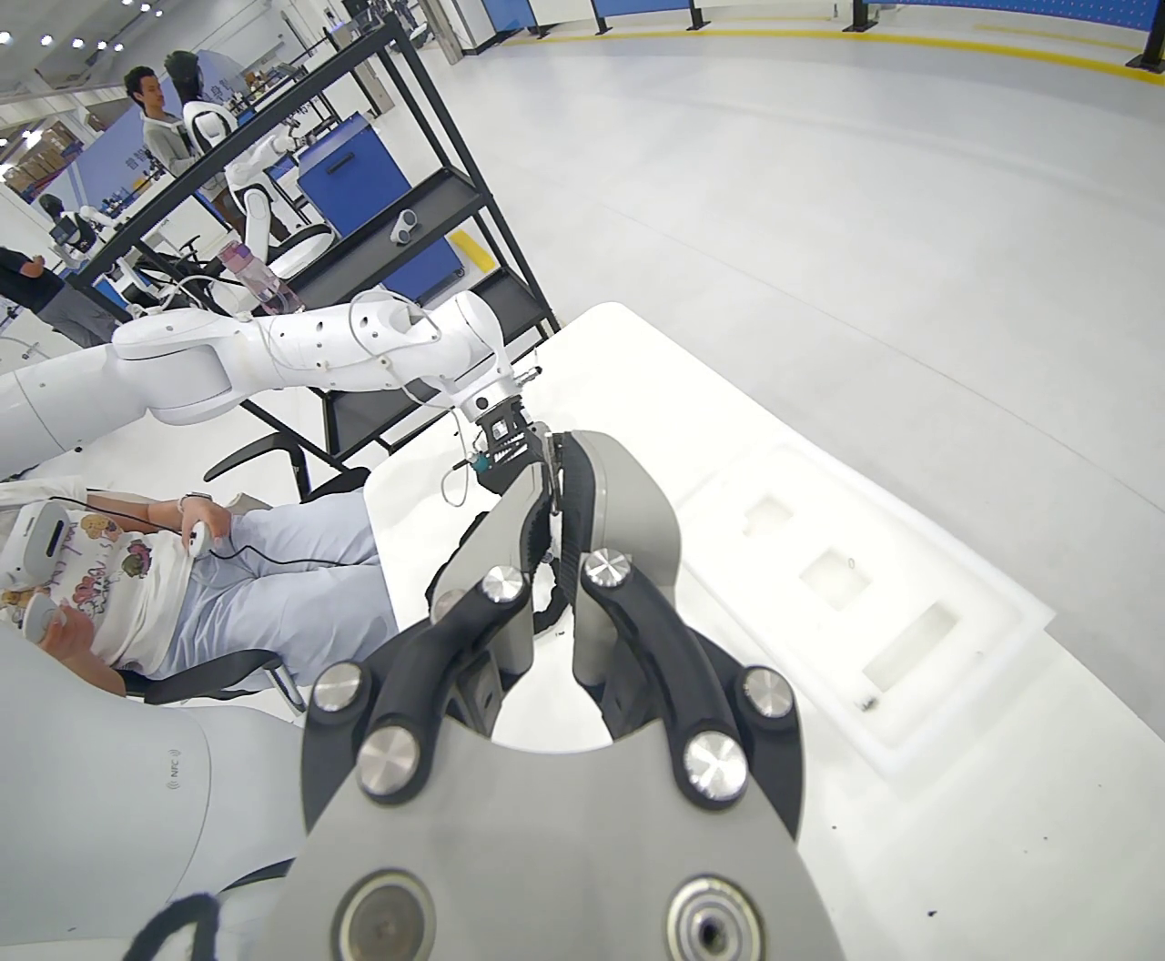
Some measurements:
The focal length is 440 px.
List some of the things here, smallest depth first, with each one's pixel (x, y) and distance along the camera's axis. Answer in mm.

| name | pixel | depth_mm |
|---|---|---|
| white foam tray | [876, 615] | 398 |
| black office chair | [215, 678] | 697 |
| clear plastic bottle | [274, 295] | 1052 |
| black metal shelf cart | [457, 193] | 1062 |
| black office chair | [352, 479] | 1063 |
| blue cabinet | [349, 174] | 1651 |

